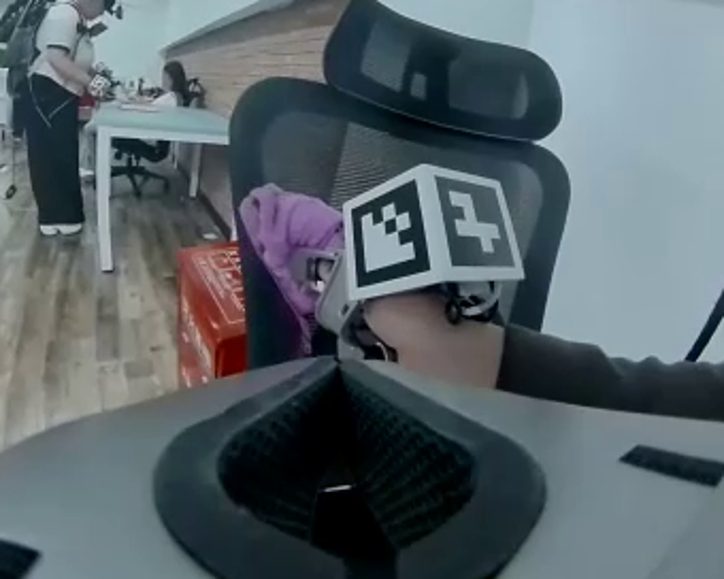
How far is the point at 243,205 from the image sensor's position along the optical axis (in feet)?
1.019

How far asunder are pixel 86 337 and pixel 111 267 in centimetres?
53.3

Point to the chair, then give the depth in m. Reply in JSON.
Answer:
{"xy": [399, 122], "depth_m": 0.375}

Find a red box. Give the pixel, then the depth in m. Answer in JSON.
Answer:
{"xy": [211, 313], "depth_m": 0.638}

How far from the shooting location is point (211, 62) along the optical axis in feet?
6.634

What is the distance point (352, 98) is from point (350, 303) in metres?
0.272

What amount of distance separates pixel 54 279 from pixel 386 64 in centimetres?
178.0

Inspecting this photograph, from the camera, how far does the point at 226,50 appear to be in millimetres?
1772

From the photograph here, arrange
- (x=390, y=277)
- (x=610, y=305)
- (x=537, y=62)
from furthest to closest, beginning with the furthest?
(x=610, y=305) > (x=537, y=62) > (x=390, y=277)

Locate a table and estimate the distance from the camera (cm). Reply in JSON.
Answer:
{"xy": [165, 124], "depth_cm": 131.8}

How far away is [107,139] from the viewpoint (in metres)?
1.069

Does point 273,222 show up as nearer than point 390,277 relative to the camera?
No

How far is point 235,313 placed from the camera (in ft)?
2.147

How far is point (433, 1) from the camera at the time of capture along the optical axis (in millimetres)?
481

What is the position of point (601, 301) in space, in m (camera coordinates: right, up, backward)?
(0.481, -0.046, -0.588)

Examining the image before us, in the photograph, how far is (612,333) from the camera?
0.582 metres

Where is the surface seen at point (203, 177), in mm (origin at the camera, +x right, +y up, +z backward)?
(-1322, 885, -2342)

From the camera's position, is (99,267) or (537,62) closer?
(537,62)

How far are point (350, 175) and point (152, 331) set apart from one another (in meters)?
1.252

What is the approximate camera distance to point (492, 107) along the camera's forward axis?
1.322ft

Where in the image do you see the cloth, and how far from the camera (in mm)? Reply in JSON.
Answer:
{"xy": [286, 245], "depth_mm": 308}
